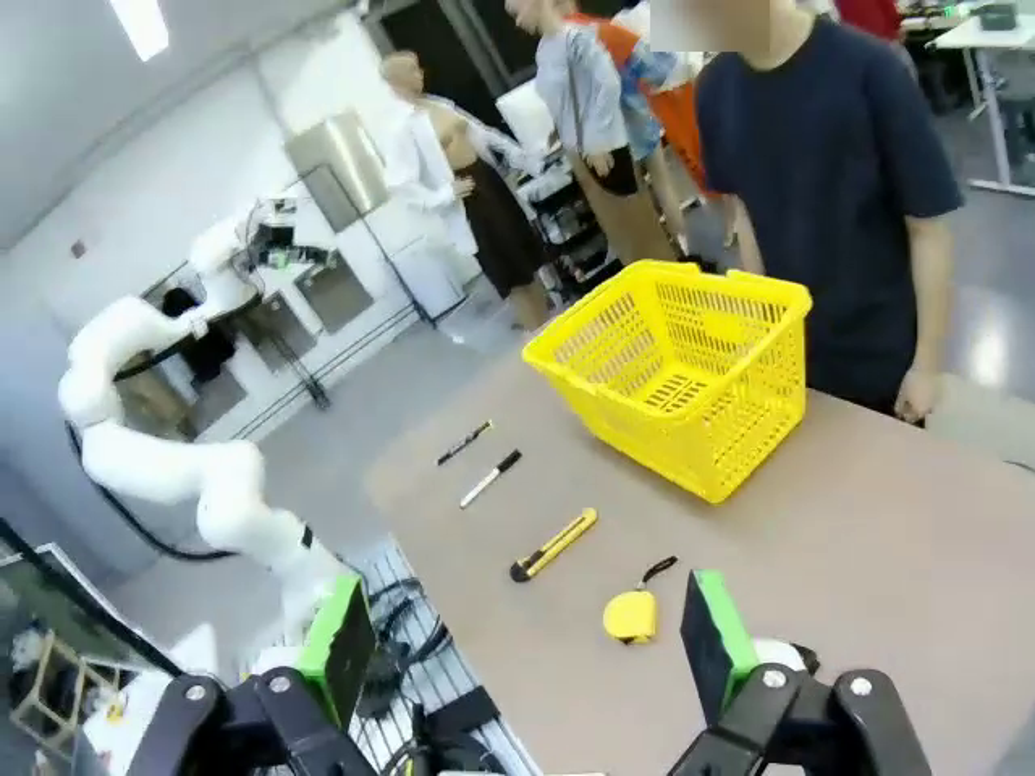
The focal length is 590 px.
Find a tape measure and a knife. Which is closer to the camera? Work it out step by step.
Tape measure: pixel (631, 615), depth ≈ 61.6 cm
Knife: pixel (553, 545), depth ≈ 78.2 cm
Depths: 61.6 < 78.2
Closer to the camera: tape measure
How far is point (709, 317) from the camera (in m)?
0.81
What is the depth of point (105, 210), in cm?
328.6
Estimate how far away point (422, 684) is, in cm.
88.9
